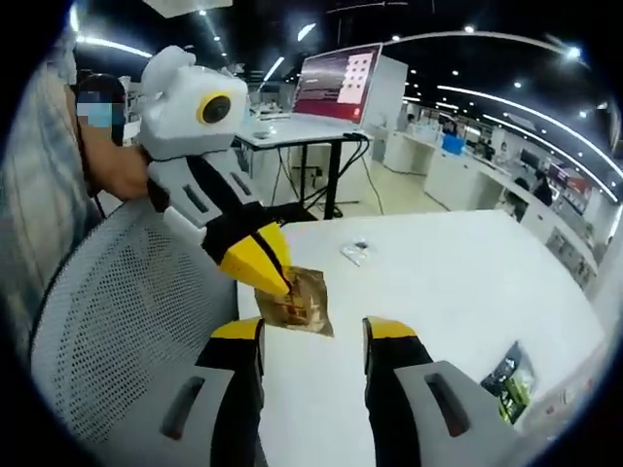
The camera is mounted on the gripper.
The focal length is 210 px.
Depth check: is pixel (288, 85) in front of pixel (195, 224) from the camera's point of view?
no
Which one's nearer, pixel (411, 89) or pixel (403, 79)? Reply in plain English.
Between pixel (411, 89) and pixel (403, 79), the one more in the foreground is pixel (403, 79).
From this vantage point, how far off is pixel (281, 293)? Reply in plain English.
The camera is separated from pixel (281, 293) by 0.13m.
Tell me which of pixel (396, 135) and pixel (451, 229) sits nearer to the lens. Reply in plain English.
Of pixel (396, 135) and pixel (451, 229), the camera is closer to pixel (451, 229).
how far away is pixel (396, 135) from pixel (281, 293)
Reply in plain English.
The direct distance between pixel (281, 293) and pixel (396, 135) works out to 3.81m.
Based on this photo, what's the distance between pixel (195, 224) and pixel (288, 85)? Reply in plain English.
In the real scene, pixel (195, 224) and pixel (288, 85) are separated by 5.48m, point to point.
